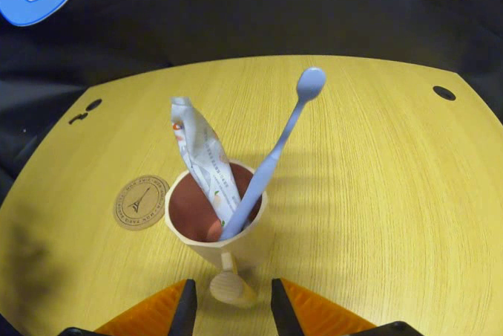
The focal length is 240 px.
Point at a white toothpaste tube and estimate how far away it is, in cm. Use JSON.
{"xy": [202, 168], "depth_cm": 16.2}
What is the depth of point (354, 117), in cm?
30.3
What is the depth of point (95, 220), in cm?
30.3
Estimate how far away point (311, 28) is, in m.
0.377
